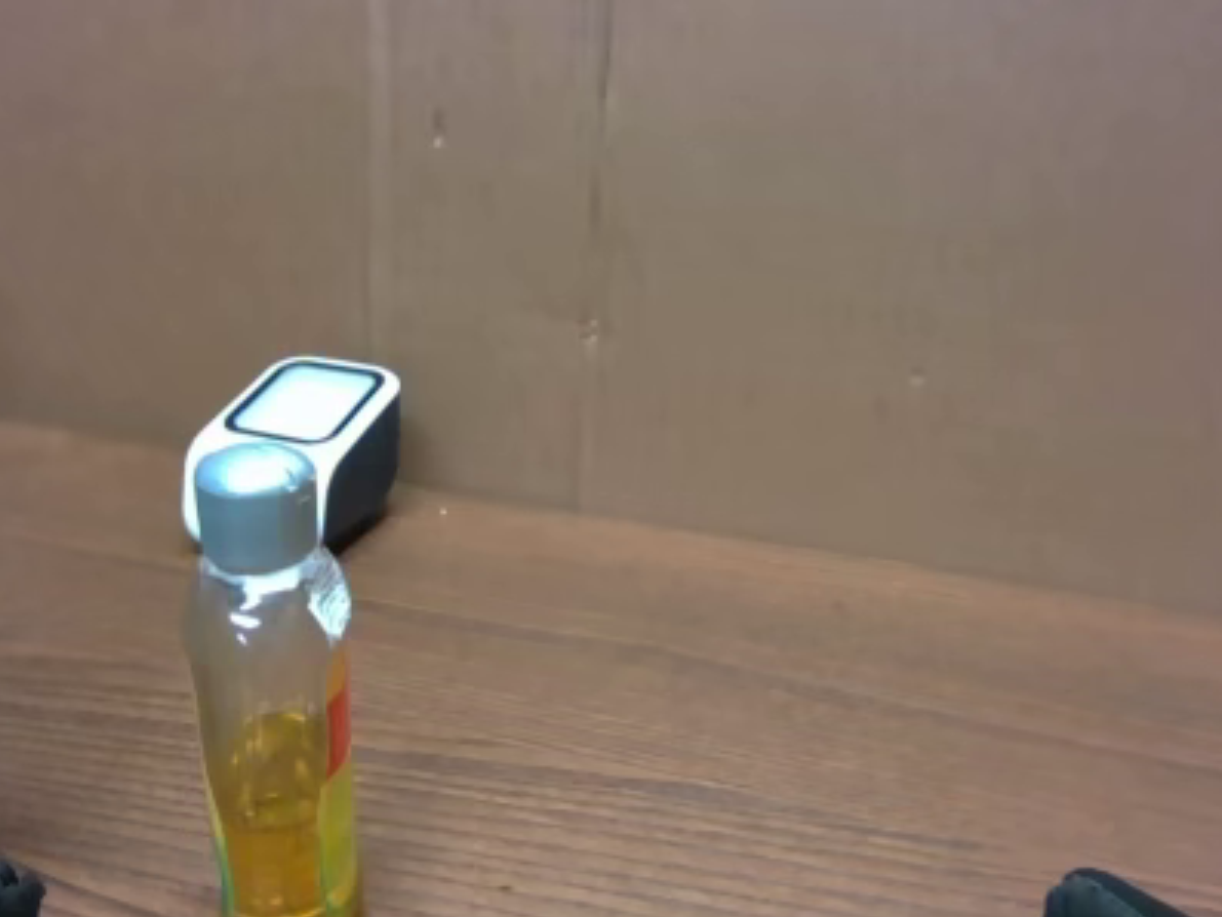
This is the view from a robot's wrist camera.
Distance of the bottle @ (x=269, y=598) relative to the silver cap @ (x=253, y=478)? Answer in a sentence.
They're about 0.032m apart.
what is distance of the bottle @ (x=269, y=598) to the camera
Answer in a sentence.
It's roughly 0.263m from the lens.
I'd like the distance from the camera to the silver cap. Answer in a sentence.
That's 0.254m.
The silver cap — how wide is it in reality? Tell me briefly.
Around 0.029m across.
